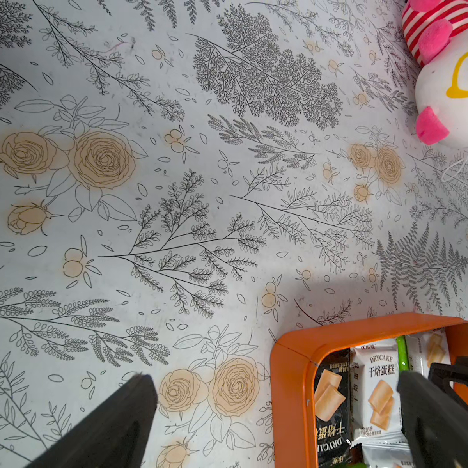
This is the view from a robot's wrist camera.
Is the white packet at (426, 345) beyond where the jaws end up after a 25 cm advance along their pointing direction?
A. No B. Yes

A

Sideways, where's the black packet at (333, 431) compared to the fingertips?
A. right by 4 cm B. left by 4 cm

A

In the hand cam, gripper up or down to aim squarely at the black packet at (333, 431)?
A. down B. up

A

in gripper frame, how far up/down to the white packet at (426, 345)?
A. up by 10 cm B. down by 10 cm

B

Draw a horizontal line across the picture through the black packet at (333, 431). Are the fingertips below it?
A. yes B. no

B

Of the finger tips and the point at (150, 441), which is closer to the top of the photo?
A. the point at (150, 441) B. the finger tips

B

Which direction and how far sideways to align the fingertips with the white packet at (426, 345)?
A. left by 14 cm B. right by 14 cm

B

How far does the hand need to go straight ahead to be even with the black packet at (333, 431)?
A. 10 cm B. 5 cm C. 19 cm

B

